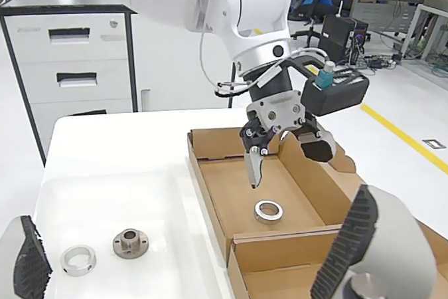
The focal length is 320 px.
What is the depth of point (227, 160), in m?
0.714
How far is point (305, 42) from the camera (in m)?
4.017
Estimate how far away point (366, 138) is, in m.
2.273
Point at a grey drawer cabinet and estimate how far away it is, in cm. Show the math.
Pixel: (70, 58)
Edges: (18, 80), (133, 45)
Apparent span = sqrt((133 - 18)^2 + (80 - 45)^2) = 120 px
True span ≈ 38.7 cm
Depth = focal length * true span / apparent span = 320 * 38.7 / 120 = 103.2 cm
